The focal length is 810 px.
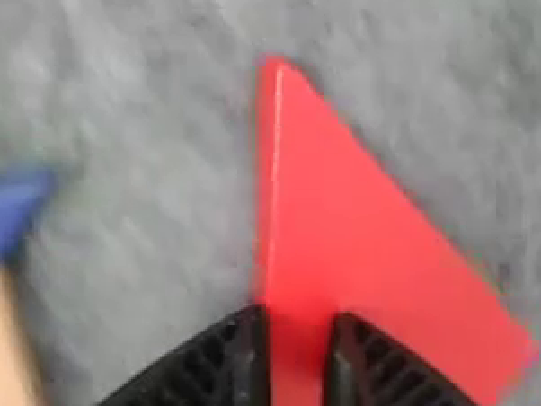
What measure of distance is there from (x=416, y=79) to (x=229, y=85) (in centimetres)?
2.7

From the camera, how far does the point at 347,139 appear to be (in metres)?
0.113

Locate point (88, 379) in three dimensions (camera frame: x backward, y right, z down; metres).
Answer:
(-0.116, -0.025, 0.025)

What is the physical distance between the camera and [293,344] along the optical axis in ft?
0.390

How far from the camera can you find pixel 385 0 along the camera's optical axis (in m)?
0.111

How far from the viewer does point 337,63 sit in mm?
112

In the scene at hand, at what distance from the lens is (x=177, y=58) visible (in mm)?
106

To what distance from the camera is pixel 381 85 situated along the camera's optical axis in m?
0.114

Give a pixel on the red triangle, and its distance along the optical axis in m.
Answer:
[358, 245], 0.117 m

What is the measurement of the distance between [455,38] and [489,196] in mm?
25

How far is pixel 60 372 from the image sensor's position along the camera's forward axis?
115 mm

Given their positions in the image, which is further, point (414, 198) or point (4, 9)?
point (414, 198)

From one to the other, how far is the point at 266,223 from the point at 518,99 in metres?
0.043

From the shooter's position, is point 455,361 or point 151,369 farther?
point 455,361

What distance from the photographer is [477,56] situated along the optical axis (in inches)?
4.59

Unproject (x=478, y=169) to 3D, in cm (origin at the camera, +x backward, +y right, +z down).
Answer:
(-12.2, 3.2, -0.5)

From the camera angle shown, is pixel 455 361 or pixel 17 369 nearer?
pixel 17 369
